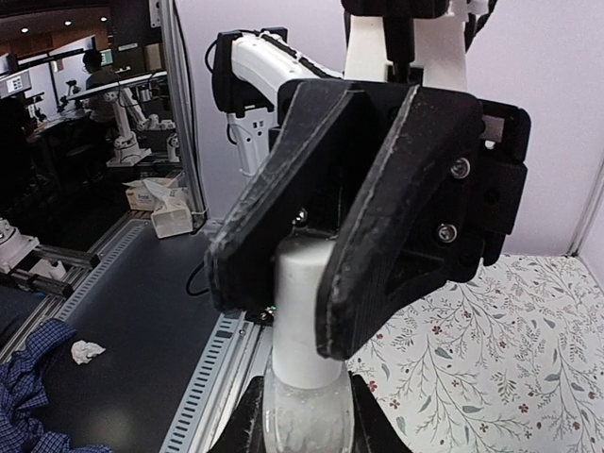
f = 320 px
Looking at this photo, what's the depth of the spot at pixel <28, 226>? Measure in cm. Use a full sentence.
The spot at pixel <28, 226> appears at a camera distance of 221.1 centimetres.

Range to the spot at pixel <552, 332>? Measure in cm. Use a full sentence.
Relative to the camera, the spot at pixel <552, 332> sits at a depth of 45.8 centimetres.

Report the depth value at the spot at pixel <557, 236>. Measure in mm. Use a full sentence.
The spot at pixel <557, 236> sits 678 millimetres from the camera.

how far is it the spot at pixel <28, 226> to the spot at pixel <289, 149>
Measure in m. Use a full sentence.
The real-world distance between the spot at pixel <28, 226> and the spot at pixel <289, 149> is approximately 3.305 metres.

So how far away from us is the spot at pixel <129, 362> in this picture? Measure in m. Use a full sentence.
Looking through the camera, the spot at pixel <129, 362> is about 0.456 metres away.

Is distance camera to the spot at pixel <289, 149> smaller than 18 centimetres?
Yes.

